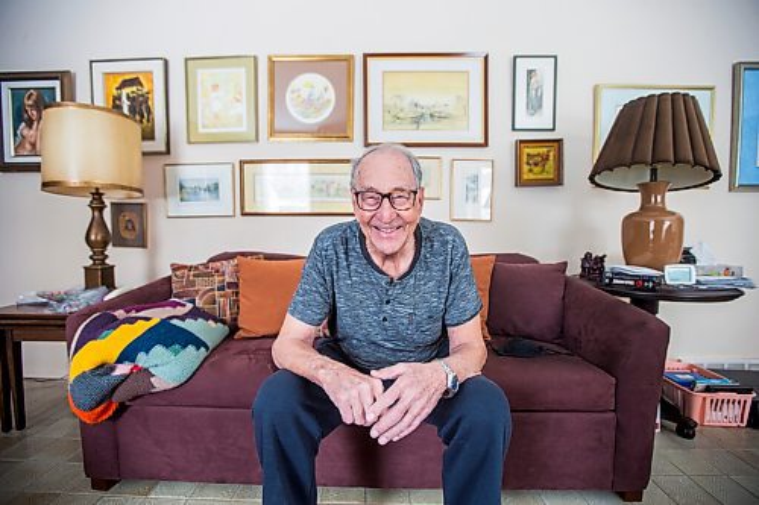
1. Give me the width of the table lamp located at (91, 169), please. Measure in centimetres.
I'd say 40.7 centimetres.
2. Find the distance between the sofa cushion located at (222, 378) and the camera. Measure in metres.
The depth is 1.639 metres.
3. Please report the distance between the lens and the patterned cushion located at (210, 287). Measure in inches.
The depth is 81.5 inches.
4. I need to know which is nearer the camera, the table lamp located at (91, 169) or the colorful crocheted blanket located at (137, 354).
Should be the colorful crocheted blanket.
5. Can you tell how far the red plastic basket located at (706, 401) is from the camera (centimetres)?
Somewhere near 208.0 centimetres.
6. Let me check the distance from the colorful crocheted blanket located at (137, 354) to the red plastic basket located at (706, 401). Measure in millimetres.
Around 2233 millimetres.
